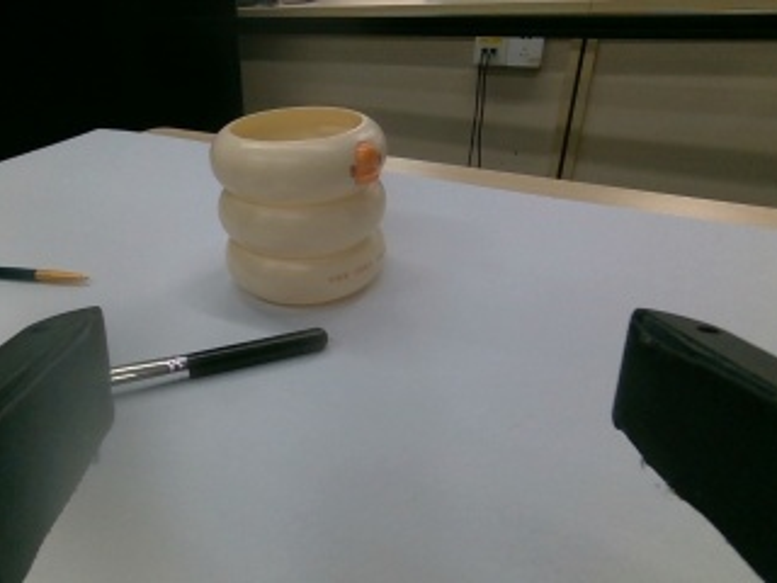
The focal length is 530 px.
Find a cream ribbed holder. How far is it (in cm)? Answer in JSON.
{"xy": [295, 156], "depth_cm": 27.3}
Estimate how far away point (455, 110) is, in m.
1.53
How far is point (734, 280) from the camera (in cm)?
32.1
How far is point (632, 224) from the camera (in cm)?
39.1
